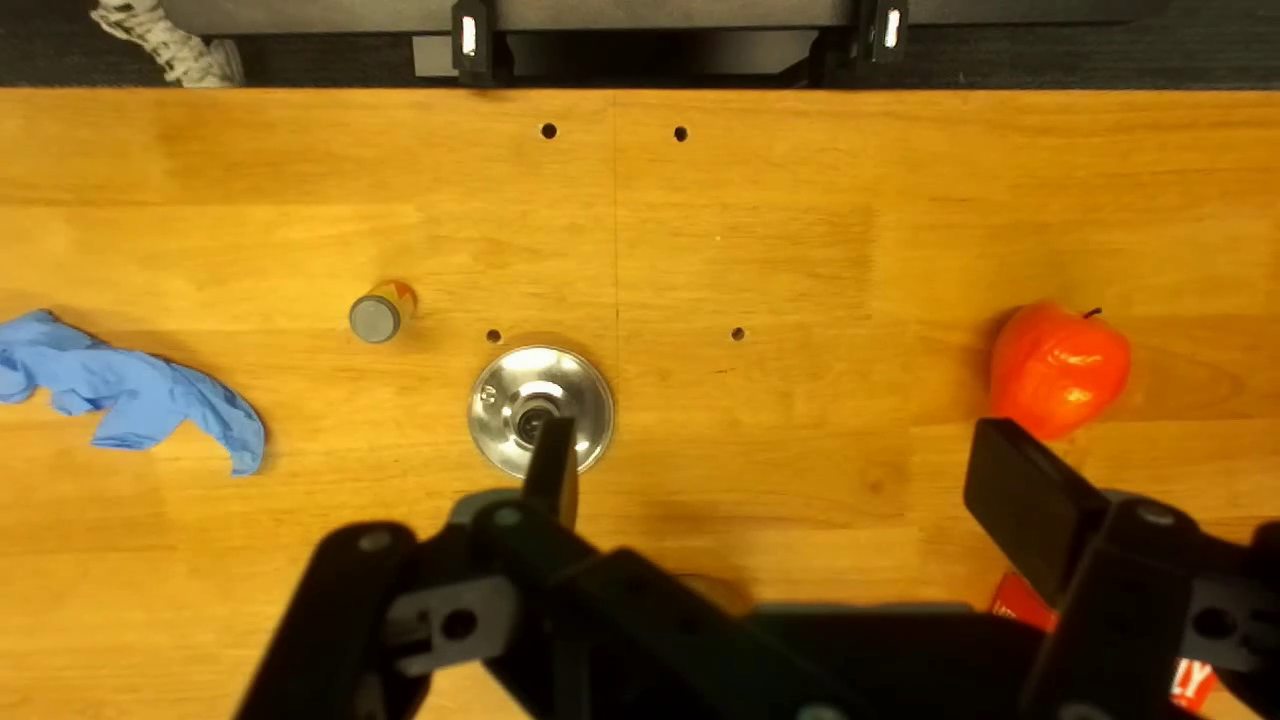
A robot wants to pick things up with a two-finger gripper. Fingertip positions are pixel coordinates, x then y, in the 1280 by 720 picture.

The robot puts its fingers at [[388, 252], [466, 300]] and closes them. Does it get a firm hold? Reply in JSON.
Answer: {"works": false, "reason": "slips"}

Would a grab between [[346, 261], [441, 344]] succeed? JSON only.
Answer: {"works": true}

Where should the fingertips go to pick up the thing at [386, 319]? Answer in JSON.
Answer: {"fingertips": [[363, 275], [413, 343]]}

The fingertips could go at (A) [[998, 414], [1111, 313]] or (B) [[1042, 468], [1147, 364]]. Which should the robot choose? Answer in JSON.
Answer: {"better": "A", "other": "misses"}

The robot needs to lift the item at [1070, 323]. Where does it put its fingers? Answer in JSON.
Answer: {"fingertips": [[1016, 430], [1093, 299]]}

